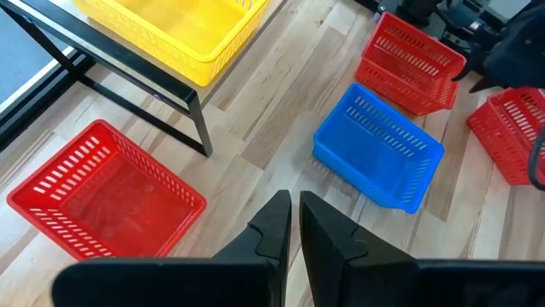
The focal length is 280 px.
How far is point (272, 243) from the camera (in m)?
0.064
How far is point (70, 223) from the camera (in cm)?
29.7
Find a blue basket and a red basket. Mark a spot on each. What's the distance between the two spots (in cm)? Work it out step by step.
Blue basket: pixel (373, 147), depth ≈ 41.7 cm
Red basket: pixel (111, 205), depth ≈ 32.2 cm
Difference in the image plane ≈ 34.9 cm
Depth difference = 41.7 - 32.2 = 9.5 cm
Straight-line distance = √(difference in the image plane² + depth difference²) = √(34.9² + 9.5²) = 36.2 cm
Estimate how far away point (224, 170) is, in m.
0.364
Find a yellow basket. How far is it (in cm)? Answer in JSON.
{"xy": [192, 32], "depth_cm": 41.0}
